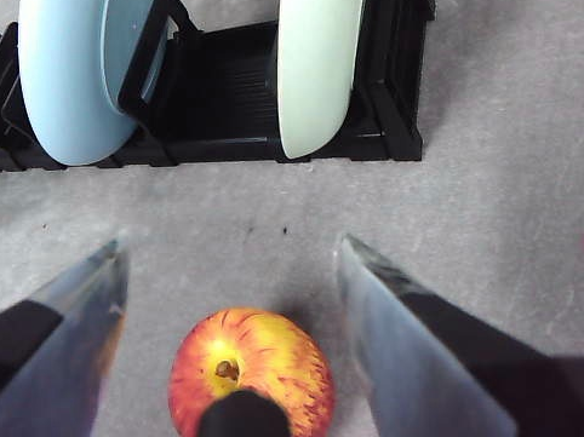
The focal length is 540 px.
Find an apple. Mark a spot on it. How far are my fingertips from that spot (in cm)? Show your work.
Where the fingertips would meet: at (234, 250), depth ~ 13.4 cm
Apple: at (240, 349), depth ~ 24.5 cm
Ahead = object depth - fingertip depth = 24.5 - 13.4 = 11.1 cm
Right of the fingertips ~ 0.3 cm
Down from the fingertips ~ 6.6 cm
Distance = sqrt(ahead**2 + right**2 + down**2) = sqrt(11.1**2 + 0.3**2 + 6.6**2) = 12.9 cm
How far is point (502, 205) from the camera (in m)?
0.284
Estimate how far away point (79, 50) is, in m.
0.294
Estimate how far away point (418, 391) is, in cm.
8.9
